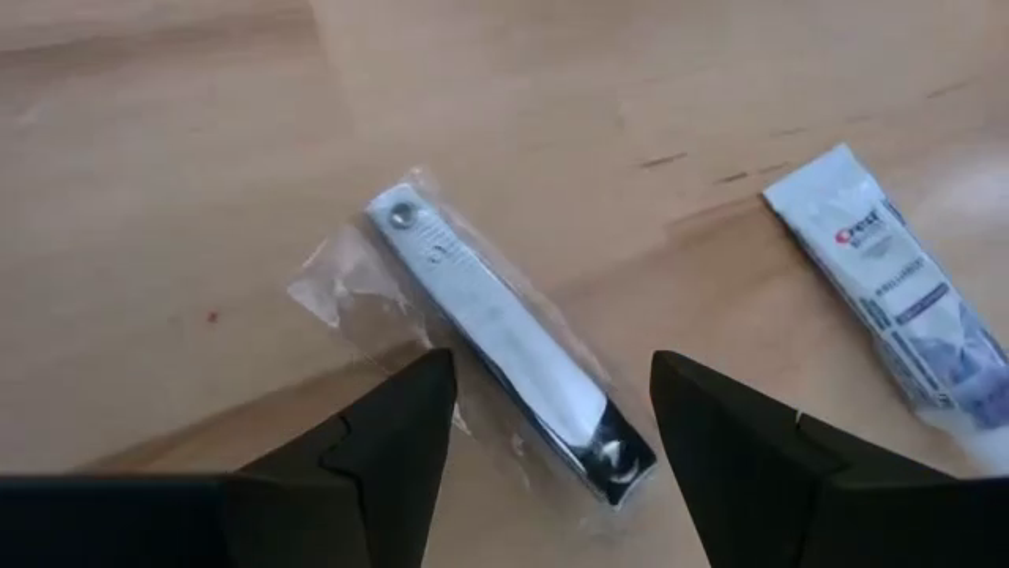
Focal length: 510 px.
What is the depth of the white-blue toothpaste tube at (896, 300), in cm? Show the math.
True size ≈ 2.5 cm
Edge pixels: (864, 324), (940, 270)
Size in pixels = sqrt((940 - 864)^2 + (324 - 270)^2) = 93 px
Depth = focal length * true size / size in pixels = 510 * 2.5 / 93 = 13.7 cm
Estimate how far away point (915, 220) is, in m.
0.155
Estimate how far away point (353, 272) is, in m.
0.108
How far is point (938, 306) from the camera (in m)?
0.131
